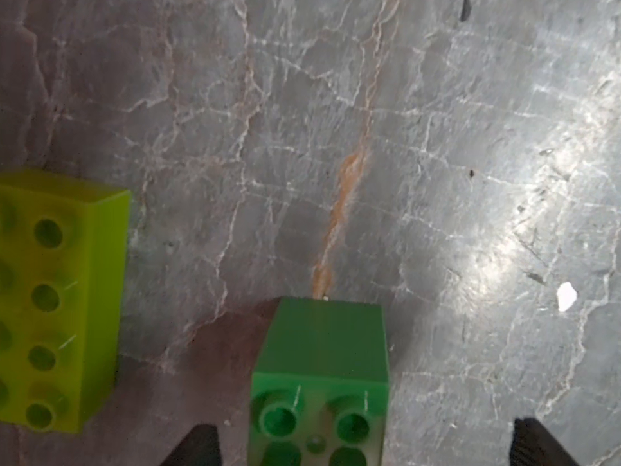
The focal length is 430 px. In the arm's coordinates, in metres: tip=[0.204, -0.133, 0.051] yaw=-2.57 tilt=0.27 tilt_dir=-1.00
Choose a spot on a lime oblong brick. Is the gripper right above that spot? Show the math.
Lime oblong brick: at (40, 295)
Spot straight below the gripper: (366, 437)
Gap right in the image ≈ -0.083 m
Gap up in the image ≈ 0.025 m
Image right, in the arm's axes = (cos(yaw), sin(yaw)) = (cos(-2.57), sin(-2.57)) = (-0.841, -0.541)
Image up, in the arm's axes = (-sin(yaw), cos(yaw)) = (0.541, -0.841)
Move = gap right × image right + gap up × image up = -0.083 × (-0.841, -0.541) + 0.025 × (0.541, -0.841) = (0.083, 0.024) m
Goal = tip + move = (0.204, -0.133) + (0.083, 0.024) = (0.287, -0.109) m
Distance to move = √(0.083² + 0.024²) = 0.086 m
Lined up (within 0.02 m)? 0.086 ≥ 0.02, so no
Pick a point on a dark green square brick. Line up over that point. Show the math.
Dark green square brick: at (317, 403)
Spot straight below the gripper: (366, 437)
Gap right in the image ≈ -0.011 m
Gap up in the image ≈ 0.007 m
Image right, in the arm's axes = (cos(yaw), sin(yaw)) = (cos(-2.57), sin(-2.57)) = (-0.841, -0.541)
Image up, in the arm's axes = (-sin(yaw), cos(yaw)) = (0.541, -0.841)
Move = gap right × image right + gap up × image up = -0.011 × (-0.841, -0.541) + 0.007 × (0.541, -0.841) = (0.013, 0.000) m
Goal = tip + move = (0.204, -0.133) + (0.013, 0.000) = (0.217, -0.133) m
Distance to move = √(0.013² + 0.000²) = 0.013 m
Lined up to begin with (within 0.02 m)? 0.013 < 0.02, so yes
